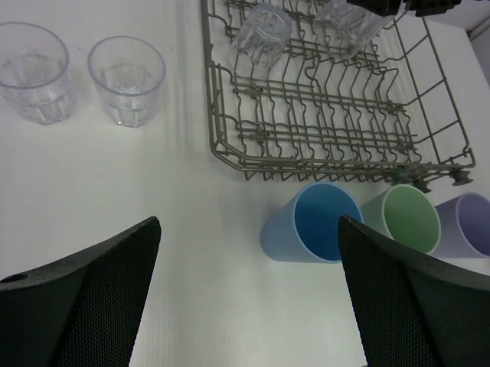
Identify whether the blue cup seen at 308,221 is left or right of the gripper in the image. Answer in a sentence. In the photo, the blue cup seen at 308,221 is found to the right of the gripper.
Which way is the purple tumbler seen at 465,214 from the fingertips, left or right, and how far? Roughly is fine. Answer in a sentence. The side offset from the fingertips to the purple tumbler seen at 465,214 works out to 31 centimeters right.
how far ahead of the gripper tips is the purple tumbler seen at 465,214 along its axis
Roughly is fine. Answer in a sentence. For the fingertips to be even with the purple tumbler seen at 465,214, the arm must advance 16 centimeters.
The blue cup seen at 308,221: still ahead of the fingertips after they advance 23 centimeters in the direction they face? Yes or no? No
